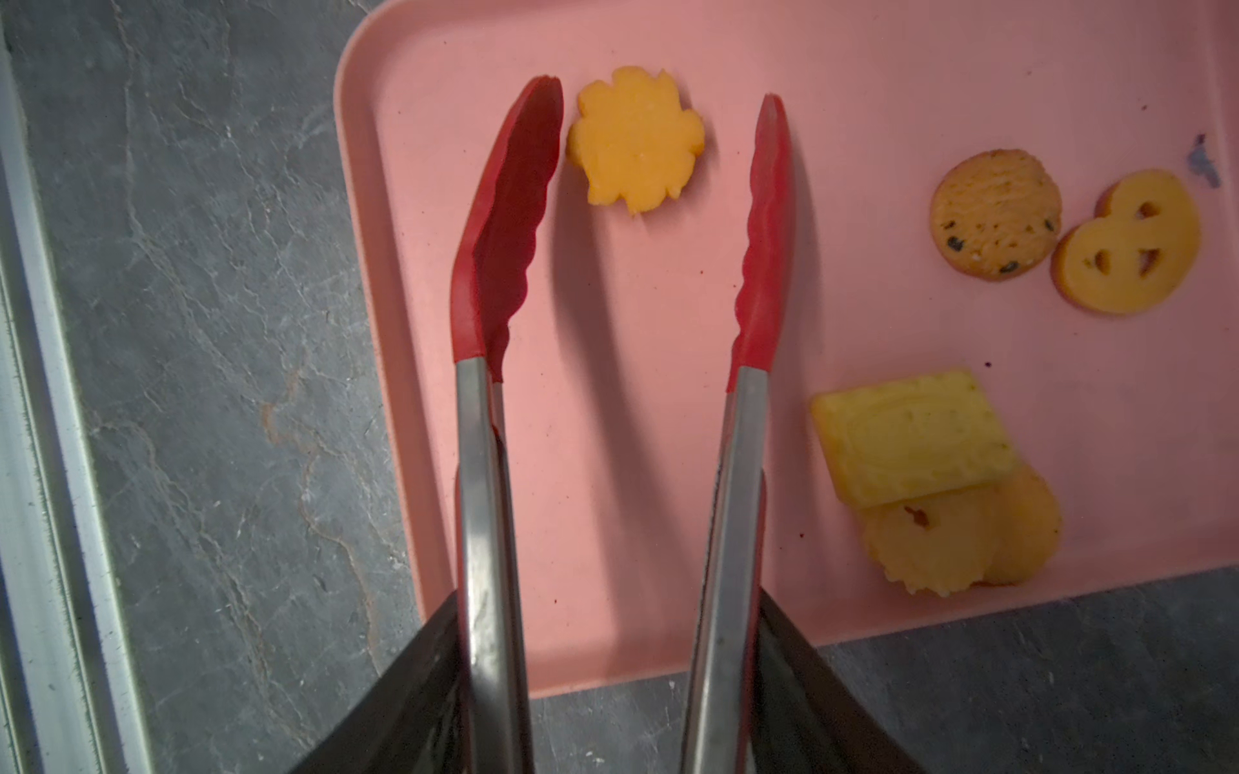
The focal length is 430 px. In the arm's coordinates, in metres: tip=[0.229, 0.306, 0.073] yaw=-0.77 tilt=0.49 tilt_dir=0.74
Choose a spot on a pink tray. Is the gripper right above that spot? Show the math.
Pink tray: pixel (603, 416)
Where the gripper would land: (607, 532)
Gap right in the image ≈ -0.001 m
Gap up in the image ≈ 0.038 m
Image right, in the arm's axes = (cos(yaw), sin(yaw)) = (cos(-0.77), sin(-0.77)) = (0.718, -0.696)
Image up, in the arm's axes = (-sin(yaw), cos(yaw)) = (0.696, 0.718)
Move = gap right · image right + gap up · image up = -0.001 · (0.718, -0.696) + 0.038 · (0.696, 0.718) = (0.026, 0.028) m
Target = tip + move = (0.229, 0.306) + (0.026, 0.028) = (0.255, 0.334) m
Distance to move = √(0.026² + 0.028²) = 0.038 m
Lined up (within 0.02 m)? 0.038 ≥ 0.02, so no
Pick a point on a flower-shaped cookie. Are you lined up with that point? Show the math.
Flower-shaped cookie: pixel (635, 138)
Where the gripper would land: (607, 532)
Gap right in the image ≈ 0.008 m
Gap up in the image ≈ 0.122 m
Image right, in the arm's axes = (cos(yaw), sin(yaw)) = (cos(-0.77), sin(-0.77)) = (0.718, -0.696)
Image up, in the arm's axes = (-sin(yaw), cos(yaw)) = (0.696, 0.718)
Move = gap right · image right + gap up · image up = 0.008 · (0.718, -0.696) + 0.122 · (0.696, 0.718) = (0.091, 0.082) m
Target = tip + move = (0.229, 0.306) + (0.091, 0.082) = (0.320, 0.388) m
Distance to move = √(0.091² + 0.082²) = 0.122 m
Lined up (within 0.02 m)? 0.122 ≥ 0.02, so no
